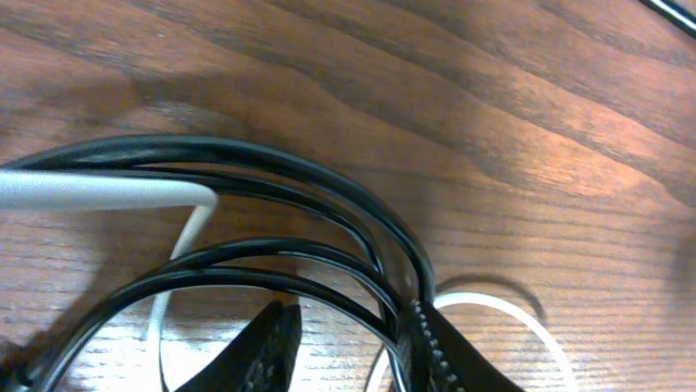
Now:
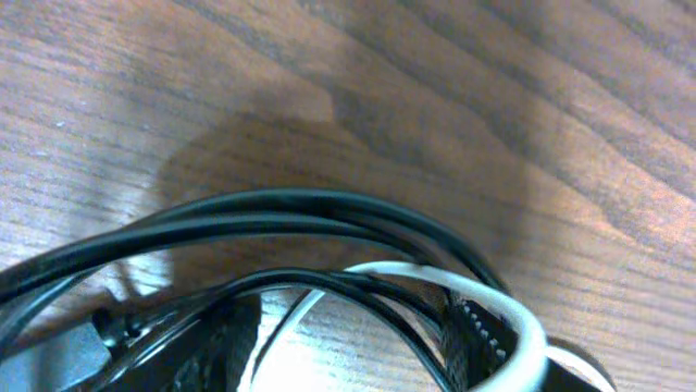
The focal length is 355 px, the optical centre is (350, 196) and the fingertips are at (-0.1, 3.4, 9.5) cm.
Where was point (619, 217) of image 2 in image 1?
[490, 164]
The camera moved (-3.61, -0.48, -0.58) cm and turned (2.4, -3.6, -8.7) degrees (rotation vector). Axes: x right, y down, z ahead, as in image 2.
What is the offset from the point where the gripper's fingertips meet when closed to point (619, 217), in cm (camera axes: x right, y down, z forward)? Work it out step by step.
In image 1: (490, 164)
Lens distortion: small
Corrected for the turn = (490, 164) rotated by (-2.4, 3.6, 8.7) degrees = (518, 202)
Disparity in x = 518 - 619 = -101 px
Pixels from centre = 518 - 350 = 168 px
Depth = (focal length * move right - pixels from centre * move ahead) / disparity = (355 * (-3.61) - 168 * (-0.58)) / (-101) = (-1281.55 - (-97.44)) / (-101) = -1184.11 / (-101) = 11.7 cm
Right of the camera = (x - centre x) * depth / focal length = (619 - 350) * 11.7 / 355 = 8.9 cm
Down from the camera = (y - centre y) * depth / focal length = (217 - 196) * 11.7 / 355 = 0.7 cm
From the fingertips = (right, down, depth) - fingertips = (8.9, 0.7, 11.7) - (-0.1, 3.4, 9.5) = (9.0, -2.7, 2.2) cm
Between the fingers? no
